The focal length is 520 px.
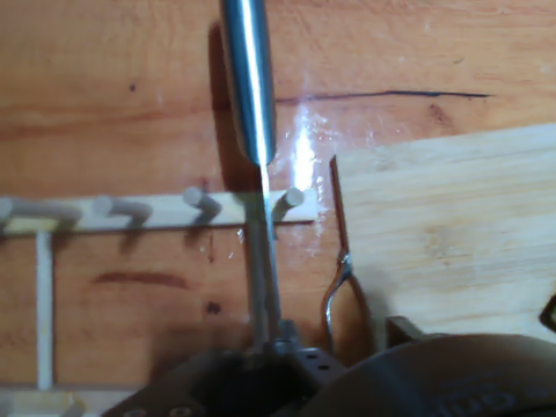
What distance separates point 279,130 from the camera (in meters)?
0.34

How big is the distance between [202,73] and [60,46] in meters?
0.10

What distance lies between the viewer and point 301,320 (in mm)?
335

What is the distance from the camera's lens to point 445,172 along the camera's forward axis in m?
0.33

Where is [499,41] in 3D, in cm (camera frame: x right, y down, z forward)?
(14.6, -11.0, 35.5)

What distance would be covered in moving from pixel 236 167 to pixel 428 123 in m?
0.13

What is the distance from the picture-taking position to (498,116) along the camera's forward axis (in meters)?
0.35

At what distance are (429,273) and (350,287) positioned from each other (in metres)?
0.05

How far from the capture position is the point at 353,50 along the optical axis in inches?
13.84

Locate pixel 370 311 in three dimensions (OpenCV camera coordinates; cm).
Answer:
(5.5, 6.2, 32.0)

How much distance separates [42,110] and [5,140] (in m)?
0.03

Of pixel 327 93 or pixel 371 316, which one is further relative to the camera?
pixel 327 93

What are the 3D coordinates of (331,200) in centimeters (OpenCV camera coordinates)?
(3.5, -0.5, 34.1)

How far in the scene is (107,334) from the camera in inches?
13.00

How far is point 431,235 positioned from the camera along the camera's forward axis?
12.78 inches

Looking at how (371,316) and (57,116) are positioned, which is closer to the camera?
(371,316)

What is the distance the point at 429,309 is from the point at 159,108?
0.21 metres

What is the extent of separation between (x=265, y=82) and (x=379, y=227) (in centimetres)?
12.6

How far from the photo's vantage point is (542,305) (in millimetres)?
324

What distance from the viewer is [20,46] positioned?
34.3cm

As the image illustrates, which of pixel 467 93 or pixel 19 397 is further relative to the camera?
pixel 467 93
